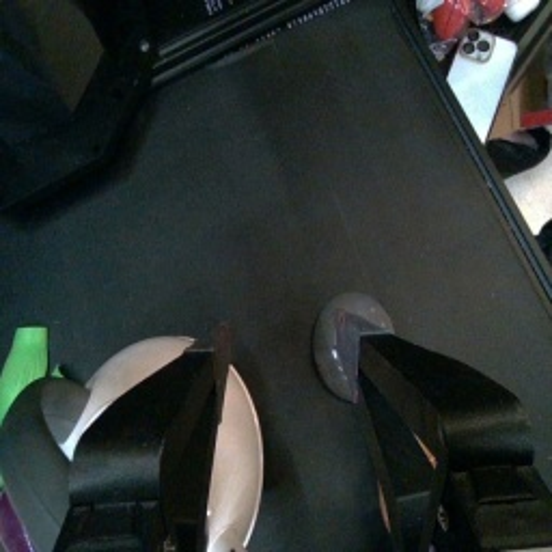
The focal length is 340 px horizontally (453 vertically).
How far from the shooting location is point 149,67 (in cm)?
32.9

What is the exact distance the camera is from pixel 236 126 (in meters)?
0.32

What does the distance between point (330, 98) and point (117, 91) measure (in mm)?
203

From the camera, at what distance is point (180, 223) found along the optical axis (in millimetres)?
295

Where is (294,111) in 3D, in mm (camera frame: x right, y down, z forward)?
(16, -117, 315)

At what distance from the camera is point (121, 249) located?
0.29m

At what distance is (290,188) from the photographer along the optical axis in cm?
29.6

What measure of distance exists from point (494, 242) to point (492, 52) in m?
0.41

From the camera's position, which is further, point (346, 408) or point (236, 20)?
point (236, 20)

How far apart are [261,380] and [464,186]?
210 mm

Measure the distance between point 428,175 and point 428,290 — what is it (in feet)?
0.26

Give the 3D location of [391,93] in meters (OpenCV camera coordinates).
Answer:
(0.106, -0.129, 0.313)

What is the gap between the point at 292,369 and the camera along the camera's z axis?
260 mm

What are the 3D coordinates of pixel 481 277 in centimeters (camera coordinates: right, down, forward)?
(16.3, -0.1, 26.7)

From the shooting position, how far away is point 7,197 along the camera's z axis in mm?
295

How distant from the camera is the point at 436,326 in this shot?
260 mm

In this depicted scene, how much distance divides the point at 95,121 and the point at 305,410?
0.27m

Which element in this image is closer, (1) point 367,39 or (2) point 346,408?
(2) point 346,408

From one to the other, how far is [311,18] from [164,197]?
201mm

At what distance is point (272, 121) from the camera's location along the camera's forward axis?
1.030 ft
